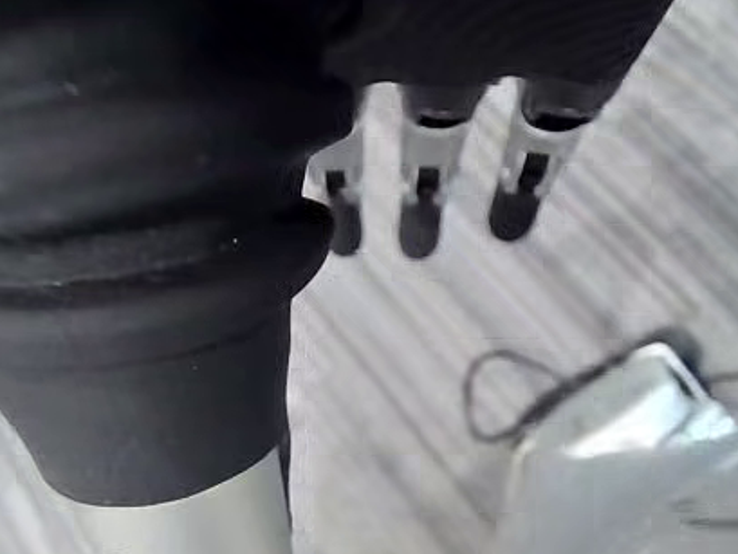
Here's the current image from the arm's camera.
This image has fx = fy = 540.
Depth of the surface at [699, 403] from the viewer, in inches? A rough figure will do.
The camera is 20 in from the surface at [699, 403].
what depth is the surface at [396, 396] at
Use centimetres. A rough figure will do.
64 cm.
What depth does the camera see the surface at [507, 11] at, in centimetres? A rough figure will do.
Maybe 6 cm.
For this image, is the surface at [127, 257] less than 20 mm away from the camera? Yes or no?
No
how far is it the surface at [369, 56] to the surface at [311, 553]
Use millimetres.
About 666 mm.
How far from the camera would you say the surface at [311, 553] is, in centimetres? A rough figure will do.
It's 63 cm away.
